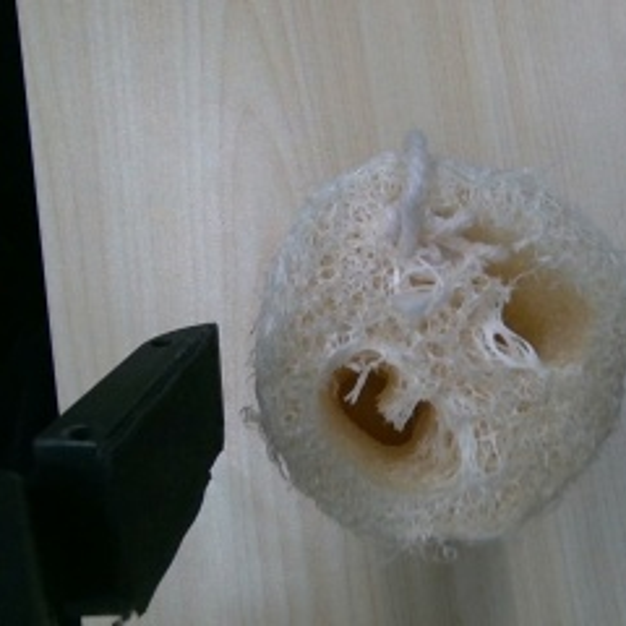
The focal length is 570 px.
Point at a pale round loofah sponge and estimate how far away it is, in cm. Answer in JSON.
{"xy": [447, 327], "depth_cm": 8.7}
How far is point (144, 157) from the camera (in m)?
0.173
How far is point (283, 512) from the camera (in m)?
0.163
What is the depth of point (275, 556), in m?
0.162
